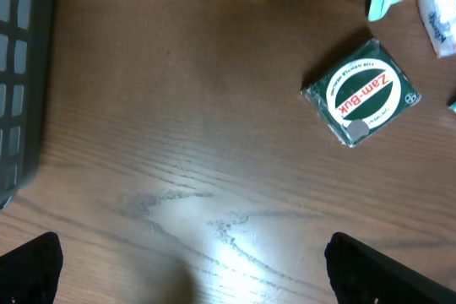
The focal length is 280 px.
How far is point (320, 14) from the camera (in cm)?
23.3
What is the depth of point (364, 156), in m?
0.247
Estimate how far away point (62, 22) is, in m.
0.271
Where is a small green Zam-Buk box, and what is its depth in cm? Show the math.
Position in the image: (364, 92)
Edges: (338, 64), (384, 125)
Apparent size = √((384 − 338)² + (125 − 64)²) = 76 px
True size ≈ 6.2 cm
Depth = focal length × true size / apparent size = 280 × 6.2 / 76 = 22.8 cm
